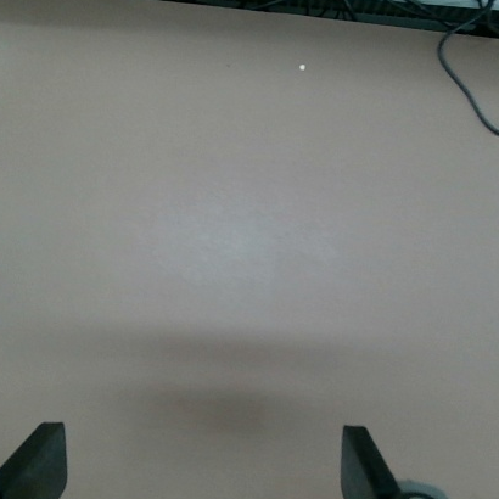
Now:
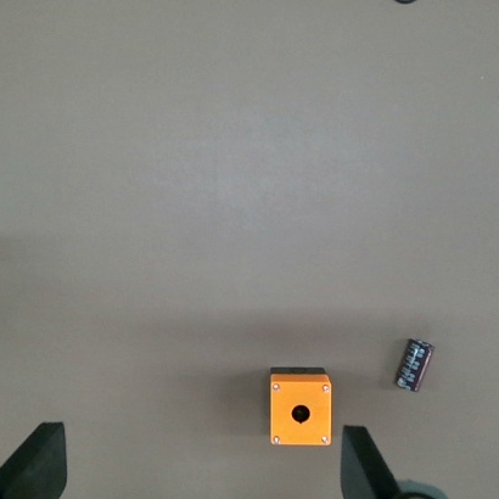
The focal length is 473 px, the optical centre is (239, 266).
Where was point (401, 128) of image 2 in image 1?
[493, 275]
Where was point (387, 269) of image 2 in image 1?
[470, 440]
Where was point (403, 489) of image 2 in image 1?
on the gripper
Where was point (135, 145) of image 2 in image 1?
[177, 265]
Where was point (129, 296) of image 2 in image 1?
[150, 451]
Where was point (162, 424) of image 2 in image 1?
out of view
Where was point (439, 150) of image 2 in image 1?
out of view
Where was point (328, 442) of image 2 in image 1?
out of view
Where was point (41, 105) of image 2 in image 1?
[66, 205]
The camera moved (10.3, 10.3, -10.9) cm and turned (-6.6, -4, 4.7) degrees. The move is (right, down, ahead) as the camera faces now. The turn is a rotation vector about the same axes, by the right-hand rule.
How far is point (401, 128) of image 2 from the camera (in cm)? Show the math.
Match in image 1: (493, 275)
Lens distortion: small
Without the rotation = (493, 275) rotated by (6.6, 4, -4.7) degrees = (537, 196)
Disparity in x = 537 − 401 = 136 px
Pixels from centre = 537 − 239 = 298 px
Depth = (focal length × move right − pixels from centre × move ahead) ÷ disparity = (473 × 10.3 − 298 × (-10.9)) ÷ 136 = (4871.9 − (-3248.2)) ÷ 136 = 8120.1 ÷ 136 = 59.7 cm
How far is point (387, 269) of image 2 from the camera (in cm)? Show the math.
Match in image 1: (470, 440)
Lens distortion: small
Without the rotation = (470, 440) rotated by (6.6, 4, -4.7) degrees = (515, 365)
Disparity in x = 515 − 387 = 128 px
Pixels from centre = 515 − 239 = 276 px
Depth = (focal length × move right − pixels from centre × move ahead) ÷ disparity = (473 × 10.3 − 276 × (-10.9)) ÷ 128 = (4871.9 − (-3008.4)) ÷ 128 = 7880.3 ÷ 128 = 61.6 cm
